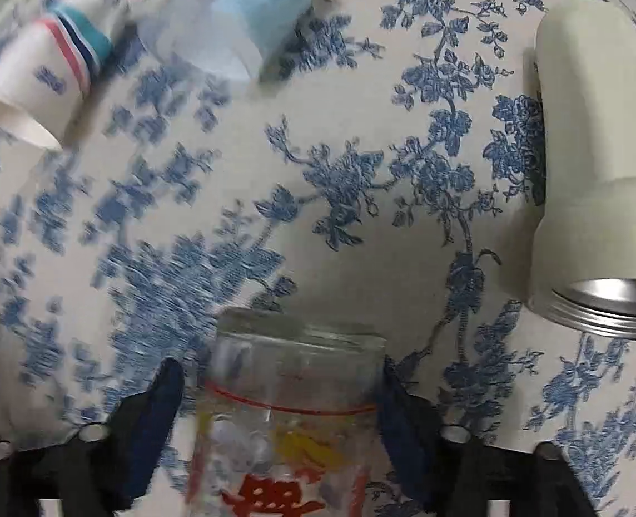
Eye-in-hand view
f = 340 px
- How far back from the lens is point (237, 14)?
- About 10.2 centimetres.
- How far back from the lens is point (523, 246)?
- About 13.1 centimetres.
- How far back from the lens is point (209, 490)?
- About 8.3 centimetres.
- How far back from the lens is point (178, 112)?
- About 14.8 centimetres.
